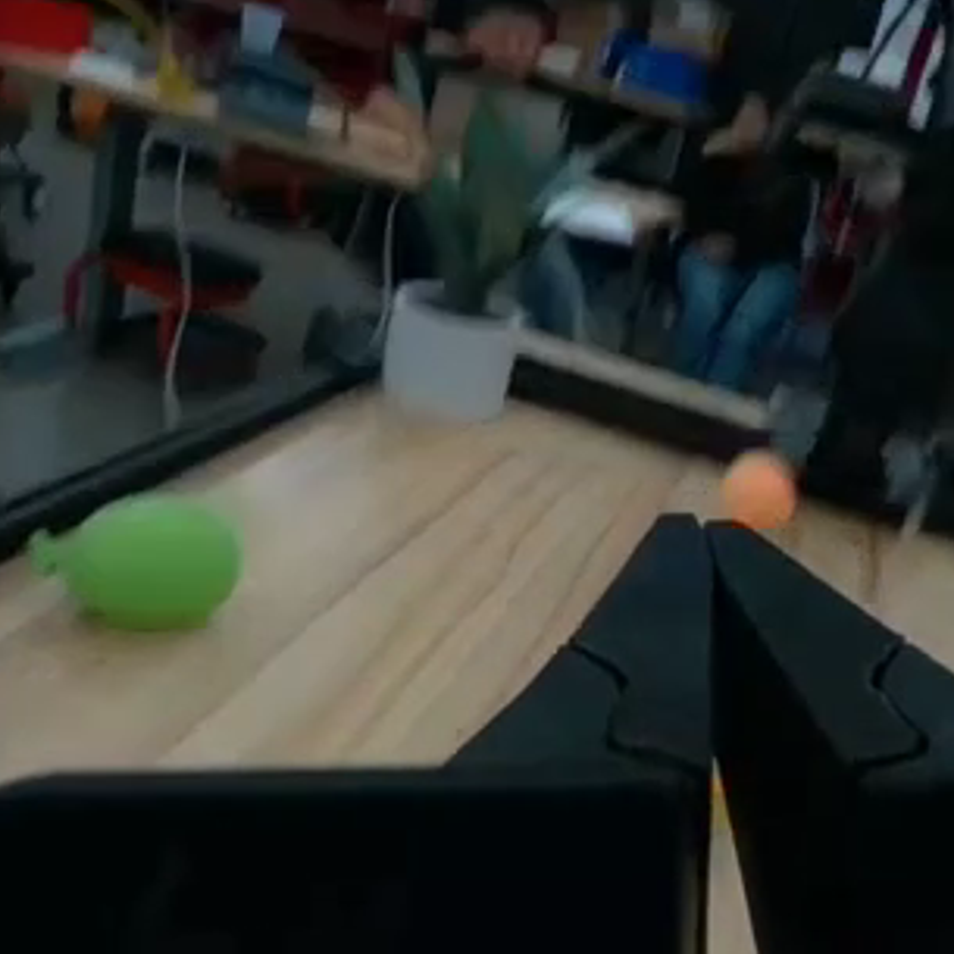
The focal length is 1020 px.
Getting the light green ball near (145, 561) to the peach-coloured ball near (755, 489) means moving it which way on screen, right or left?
Right.
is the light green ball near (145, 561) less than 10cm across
Yes.
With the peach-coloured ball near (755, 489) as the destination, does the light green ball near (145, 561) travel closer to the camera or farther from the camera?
Farther.
